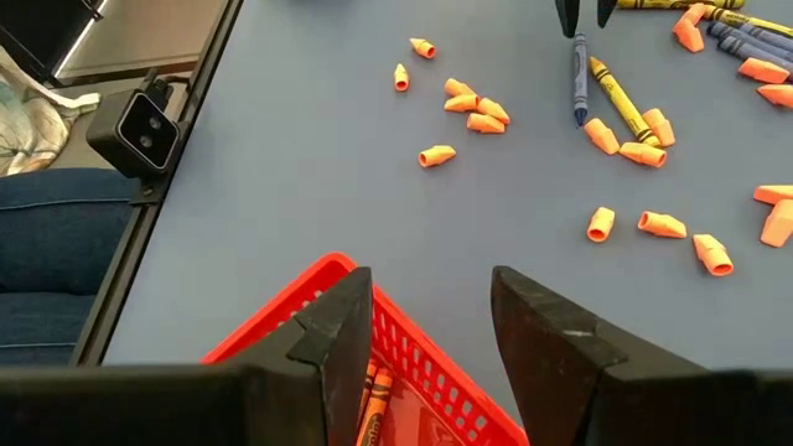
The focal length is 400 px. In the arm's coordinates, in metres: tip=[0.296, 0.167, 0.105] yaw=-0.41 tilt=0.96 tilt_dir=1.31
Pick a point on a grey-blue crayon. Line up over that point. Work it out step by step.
Grey-blue crayon: pixel (579, 41)
Where the gripper would land: (451, 346)
Error right in the picture: about 0.113 m
Error up in the picture: about 0.245 m
Picture right, in the arm's axes = (cos(yaw), sin(yaw)) = (cos(-0.41), sin(-0.41)) = (0.917, -0.399)
Picture up, in the arm's axes = (-sin(yaw), cos(yaw)) = (0.399, 0.917)
Move = error right * picture right + error up * picture up = 0.113 * (0.917, -0.399) + 0.245 * (0.399, 0.917) = (0.201, 0.180) m
Target = tip + move = (0.296, 0.167) + (0.201, 0.180) = (0.497, 0.347) m
Distance to move = sqrt(0.201^2 + 0.180^2) = 0.270 m
Lined up to begin with (within 0.02 m)? 0.270 >= 0.02, so no
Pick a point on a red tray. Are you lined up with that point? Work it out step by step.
Red tray: pixel (441, 414)
Where the gripper would land: (451, 346)
Error right in the picture: about -0.009 m
Error up in the picture: about -0.017 m
Picture right, in the arm's axes = (cos(yaw), sin(yaw)) = (cos(-0.41), sin(-0.41)) = (0.917, -0.399)
Picture up, in the arm's axes = (-sin(yaw), cos(yaw)) = (0.399, 0.917)
Move = error right * picture right + error up * picture up = -0.009 * (0.917, -0.399) + (-0.017) * (0.399, 0.917) = (-0.015, -0.012) m
Target = tip + move = (0.296, 0.167) + (-0.015, -0.012) = (0.281, 0.155) m
Distance to move = sqrt((-0.015)^2 + (-0.012)^2) = 0.019 m
Lined up (within 0.02 m)? 0.019 < 0.02, so yes
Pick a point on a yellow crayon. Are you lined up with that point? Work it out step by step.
Yellow crayon: pixel (626, 109)
Where the gripper would land: (451, 346)
Error right in the picture: about 0.122 m
Error up in the picture: about 0.162 m
Picture right, in the arm's axes = (cos(yaw), sin(yaw)) = (cos(-0.41), sin(-0.41)) = (0.917, -0.399)
Picture up, in the arm's axes = (-sin(yaw), cos(yaw)) = (0.399, 0.917)
Move = error right * picture right + error up * picture up = 0.122 * (0.917, -0.399) + 0.162 * (0.399, 0.917) = (0.177, 0.100) m
Target = tip + move = (0.296, 0.167) + (0.177, 0.100) = (0.473, 0.267) m
Distance to move = sqrt(0.177^2 + 0.100^2) = 0.203 m
Lined up (within 0.02 m)? 0.203 >= 0.02, so no
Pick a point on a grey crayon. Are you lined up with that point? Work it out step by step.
Grey crayon: pixel (756, 31)
Where the gripper would land: (451, 346)
Error right in the picture: about 0.225 m
Error up in the picture: about 0.222 m
Picture right, in the arm's axes = (cos(yaw), sin(yaw)) = (cos(-0.41), sin(-0.41)) = (0.917, -0.399)
Picture up, in the arm's axes = (-sin(yaw), cos(yaw)) = (0.399, 0.917)
Move = error right * picture right + error up * picture up = 0.225 * (0.917, -0.399) + 0.222 * (0.399, 0.917) = (0.295, 0.114) m
Target = tip + move = (0.296, 0.167) + (0.295, 0.114) = (0.591, 0.281) m
Distance to move = sqrt(0.295^2 + 0.114^2) = 0.316 m
Lined up (within 0.02 m)? 0.316 >= 0.02, so no
